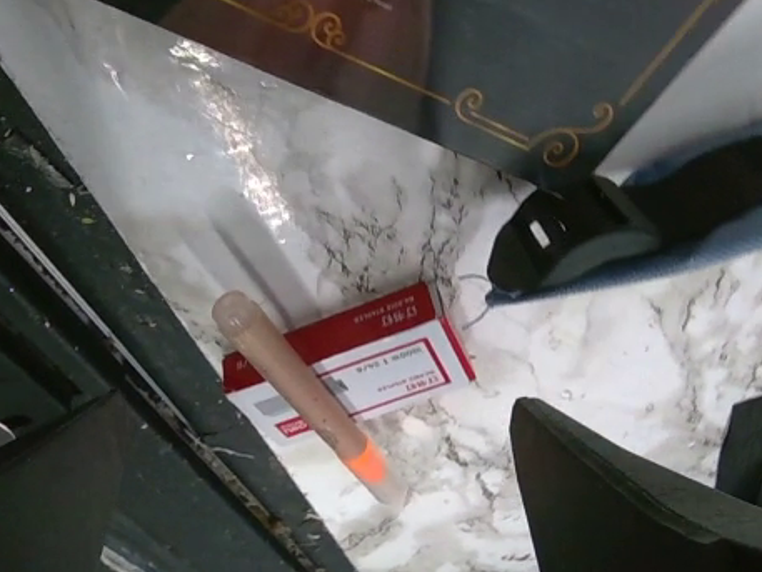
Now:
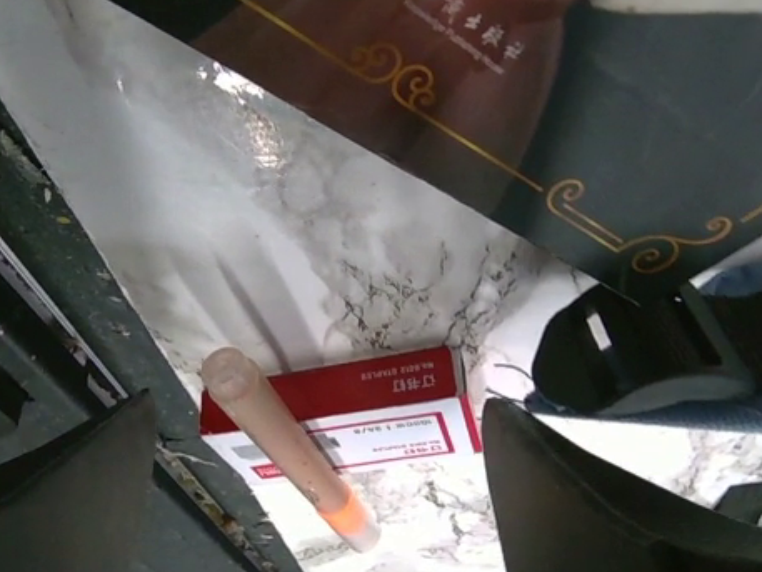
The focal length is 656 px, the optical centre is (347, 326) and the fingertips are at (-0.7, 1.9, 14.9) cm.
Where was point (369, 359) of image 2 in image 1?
[359, 305]
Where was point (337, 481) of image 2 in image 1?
[354, 428]
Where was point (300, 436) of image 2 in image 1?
[309, 375]
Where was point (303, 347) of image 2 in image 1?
[301, 300]
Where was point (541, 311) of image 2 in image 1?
[492, 230]
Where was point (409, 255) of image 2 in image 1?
[369, 195]
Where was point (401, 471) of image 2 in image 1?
[415, 425]
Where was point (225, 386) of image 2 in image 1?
[233, 320]
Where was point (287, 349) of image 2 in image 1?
[287, 305]
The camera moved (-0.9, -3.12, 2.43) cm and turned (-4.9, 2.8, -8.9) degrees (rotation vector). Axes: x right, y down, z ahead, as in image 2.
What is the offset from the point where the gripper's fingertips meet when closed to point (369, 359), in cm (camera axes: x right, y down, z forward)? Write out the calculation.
Same point in image 1: (359, 305)
Lens distortion: small
Without the rotation = (359, 305) rotated by (4.9, -2.8, 8.9) degrees = (335, 248)
Parallax in y = 248 - 359 = -111 px
Pixels from centre = 248 - 326 = -78 px
Depth = (focal length * move down - pixels from centre * move ahead) / parallax = (656 * (-3.12) - (-78) * 2.43) / (-111) = (-2046.72 - (-189.54)) / (-111) = -1857.18 / (-111) = 16.7 cm
Right of the camera = (x - centre x) * depth / focal length = (369 - 347) * 16.7 / 656 = 0.6 cm
Down from the camera = (y - centre y) * depth / focal length = (359 - 326) * 16.7 / 656 = 0.8 cm
From the fingertips = (right, down, depth) - fingertips = (0.6, 0.8, 16.7) - (-0.7, 1.9, 14.9) = (1.3, -1.1, 1.8) cm
Between the fingers? no
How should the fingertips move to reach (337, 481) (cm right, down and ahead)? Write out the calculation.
Same point in image 1: (354, 428)
Lens distortion: small
Without the rotation = (354, 428) rotated by (4.9, -2.8, 8.9) degrees = (311, 369)
Parallax in y = 369 - 481 = -112 px
Pixels from centre = 369 - 326 = 43 px
Depth = (focal length * move down - pixels from centre * move ahead) / parallax = (656 * (-3.12) - 43 * 2.43) / (-112) = (-2046.72 - 104.49) / (-112) = -2151.21 / (-112) = 19.2 cm
Right of the camera = (x - centre x) * depth / focal length = (337 - 347) * 19.2 / 656 = -0.3 cm
Down from the camera = (y - centre y) * depth / focal length = (481 - 326) * 19.2 / 656 = 4.5 cm
From the fingertips = (right, down, depth) - fingertips = (-0.3, 4.5, 19.2) - (-0.7, 1.9, 14.9) = (0.4, 2.6, 4.3) cm
Between the fingers? no
